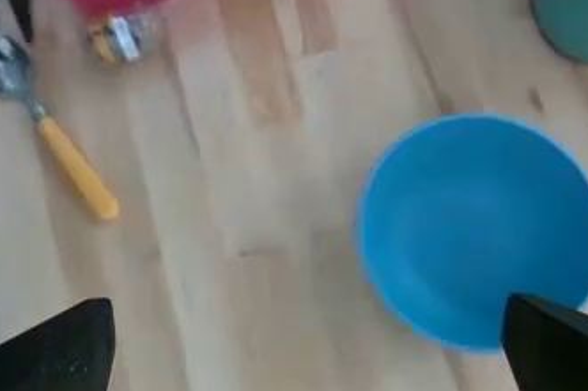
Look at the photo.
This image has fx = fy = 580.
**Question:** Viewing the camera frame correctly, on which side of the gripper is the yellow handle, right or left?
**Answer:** left

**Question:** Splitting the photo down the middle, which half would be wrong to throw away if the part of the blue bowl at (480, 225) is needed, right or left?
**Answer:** right

